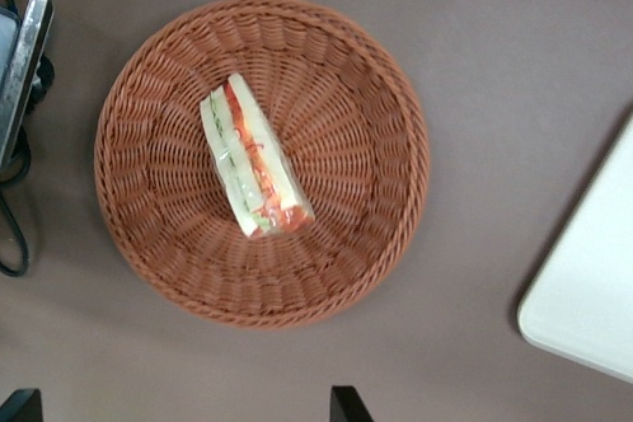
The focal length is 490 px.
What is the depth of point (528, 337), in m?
0.51
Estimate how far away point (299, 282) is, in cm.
48.8
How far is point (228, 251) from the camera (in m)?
0.50
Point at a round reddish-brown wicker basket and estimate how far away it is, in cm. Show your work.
Pixel: (337, 98)
Edge pixels: (95, 161), (428, 161)
Span in pixels = 428 - 95 = 333 px
Real span ≈ 28.9 cm
Depth = focal length · real span / span in pixels = 490 · 28.9 / 333 = 42.5 cm
